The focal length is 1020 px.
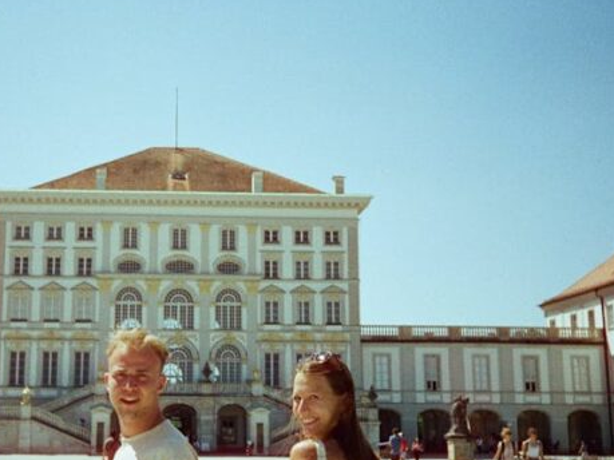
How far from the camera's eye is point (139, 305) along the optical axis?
2201 inches

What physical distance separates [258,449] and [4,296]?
16.8 meters

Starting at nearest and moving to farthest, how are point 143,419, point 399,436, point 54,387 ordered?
point 143,419, point 399,436, point 54,387

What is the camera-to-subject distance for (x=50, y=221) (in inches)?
2210

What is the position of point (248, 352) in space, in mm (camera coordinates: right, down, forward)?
(-3243, 6664, 55901)

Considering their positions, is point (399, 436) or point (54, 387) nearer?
point (399, 436)

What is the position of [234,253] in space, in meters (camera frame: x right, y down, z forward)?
(-4.08, 1.32, 57.38)

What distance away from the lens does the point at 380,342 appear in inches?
2270

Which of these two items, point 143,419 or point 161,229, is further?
point 161,229

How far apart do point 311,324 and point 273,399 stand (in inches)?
289

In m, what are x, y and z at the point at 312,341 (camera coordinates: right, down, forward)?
(0.24, 6.14, 56.85)

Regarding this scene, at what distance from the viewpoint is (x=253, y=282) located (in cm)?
5670

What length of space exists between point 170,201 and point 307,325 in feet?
33.6

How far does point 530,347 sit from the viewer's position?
57.8 m

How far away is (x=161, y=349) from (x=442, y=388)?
54385 millimetres

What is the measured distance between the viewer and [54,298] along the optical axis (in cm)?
5542

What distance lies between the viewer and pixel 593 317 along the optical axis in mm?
60055

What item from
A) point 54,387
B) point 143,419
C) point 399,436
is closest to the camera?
point 143,419

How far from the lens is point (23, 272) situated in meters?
55.5

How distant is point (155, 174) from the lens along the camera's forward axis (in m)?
59.4

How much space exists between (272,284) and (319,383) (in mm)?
53072

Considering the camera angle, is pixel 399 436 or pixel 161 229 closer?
pixel 399 436

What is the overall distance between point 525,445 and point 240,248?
35.1m
